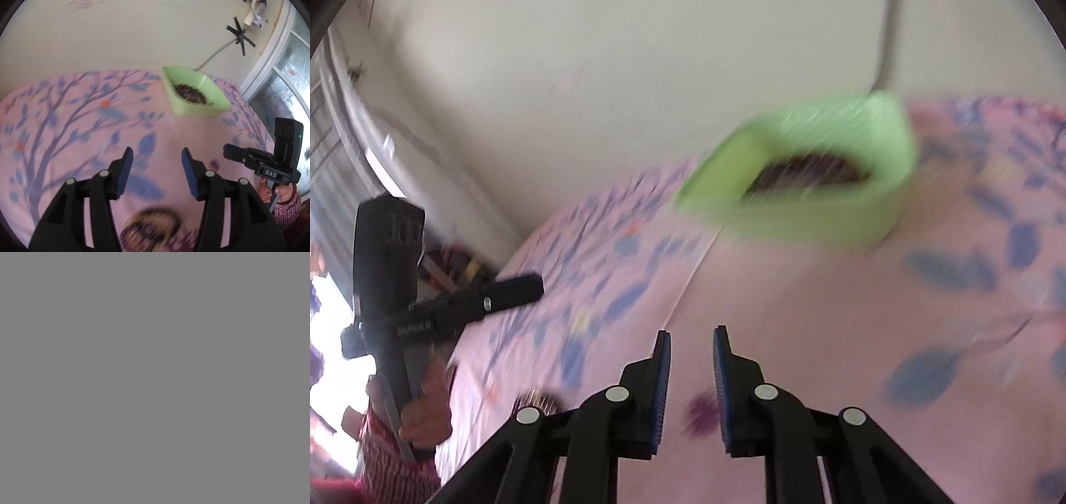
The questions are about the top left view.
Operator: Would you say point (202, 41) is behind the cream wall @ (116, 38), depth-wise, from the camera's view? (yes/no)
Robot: yes
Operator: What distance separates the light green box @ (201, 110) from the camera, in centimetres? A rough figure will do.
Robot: around 25 cm
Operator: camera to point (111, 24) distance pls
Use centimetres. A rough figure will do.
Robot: around 20 cm
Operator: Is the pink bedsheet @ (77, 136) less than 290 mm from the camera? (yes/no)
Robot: yes
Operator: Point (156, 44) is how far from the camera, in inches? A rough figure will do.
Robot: around 11 in
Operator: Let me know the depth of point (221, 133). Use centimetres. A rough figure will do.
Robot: around 27 cm
